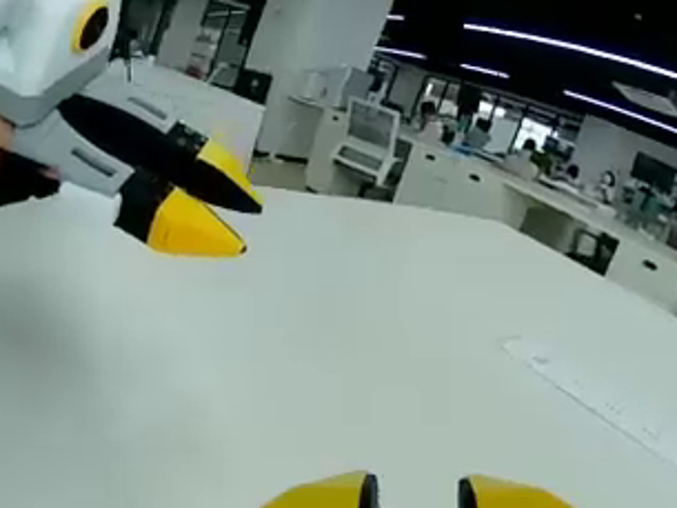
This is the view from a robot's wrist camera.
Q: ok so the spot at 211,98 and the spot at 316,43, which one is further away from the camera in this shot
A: The spot at 316,43
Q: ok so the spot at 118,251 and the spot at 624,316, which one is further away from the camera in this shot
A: The spot at 624,316
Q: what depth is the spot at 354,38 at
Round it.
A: 5.0 m
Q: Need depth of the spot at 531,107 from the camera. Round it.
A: 4.7 m
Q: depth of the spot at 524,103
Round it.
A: 4.8 m
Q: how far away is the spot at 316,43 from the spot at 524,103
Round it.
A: 2.4 m
